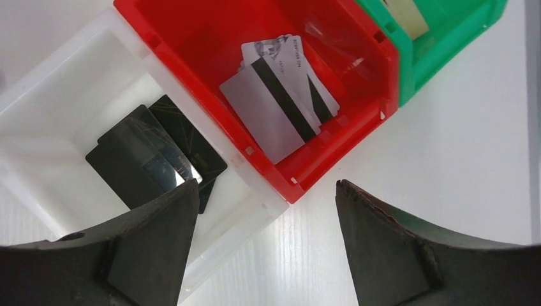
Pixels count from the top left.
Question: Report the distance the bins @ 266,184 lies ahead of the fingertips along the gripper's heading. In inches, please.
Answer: 0.8 in

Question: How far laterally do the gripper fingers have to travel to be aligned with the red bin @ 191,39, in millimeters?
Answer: Left: 67 mm

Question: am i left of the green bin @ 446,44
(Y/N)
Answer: Y

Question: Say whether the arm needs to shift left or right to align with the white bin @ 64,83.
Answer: Left

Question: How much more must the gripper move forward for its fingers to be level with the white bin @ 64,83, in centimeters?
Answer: 6.7 cm

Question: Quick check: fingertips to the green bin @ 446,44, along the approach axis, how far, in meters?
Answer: 0.122 m

